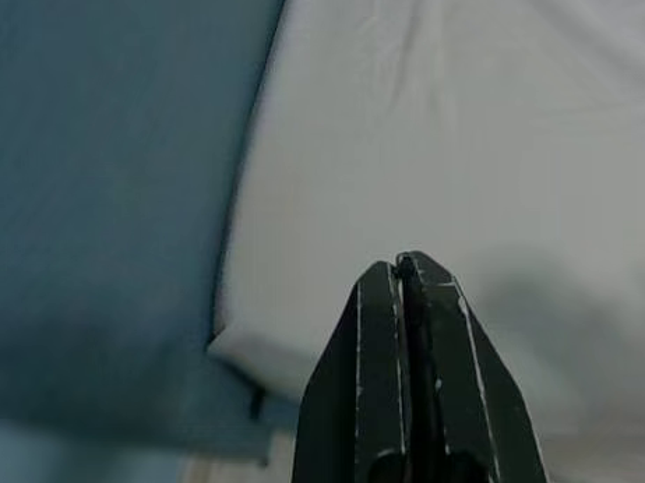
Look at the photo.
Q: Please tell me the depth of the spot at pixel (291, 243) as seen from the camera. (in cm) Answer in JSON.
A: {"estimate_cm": 43.6}
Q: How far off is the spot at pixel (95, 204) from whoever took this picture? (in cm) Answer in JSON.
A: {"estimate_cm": 34.0}
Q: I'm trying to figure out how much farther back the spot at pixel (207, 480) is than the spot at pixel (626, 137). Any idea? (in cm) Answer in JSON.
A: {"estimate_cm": 38.8}
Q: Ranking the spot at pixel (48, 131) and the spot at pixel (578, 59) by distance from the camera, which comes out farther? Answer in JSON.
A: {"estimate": "spot at pixel (578, 59)"}
